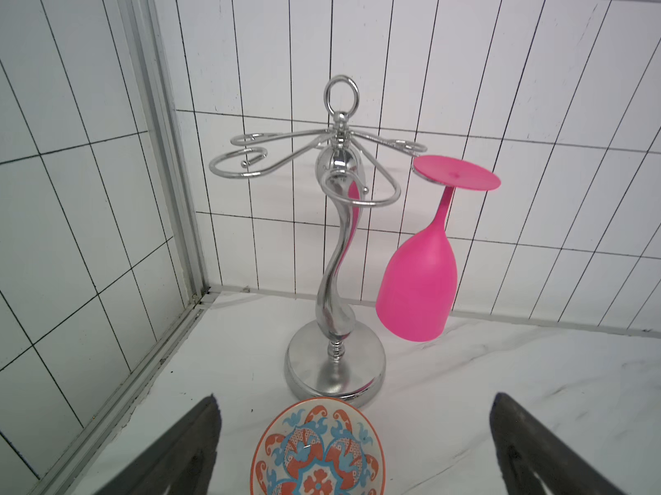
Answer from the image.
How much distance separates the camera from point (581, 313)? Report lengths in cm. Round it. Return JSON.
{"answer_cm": 50}
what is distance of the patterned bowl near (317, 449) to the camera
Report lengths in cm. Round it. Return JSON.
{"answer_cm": 30}
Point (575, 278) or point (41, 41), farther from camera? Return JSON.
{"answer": "point (575, 278)"}
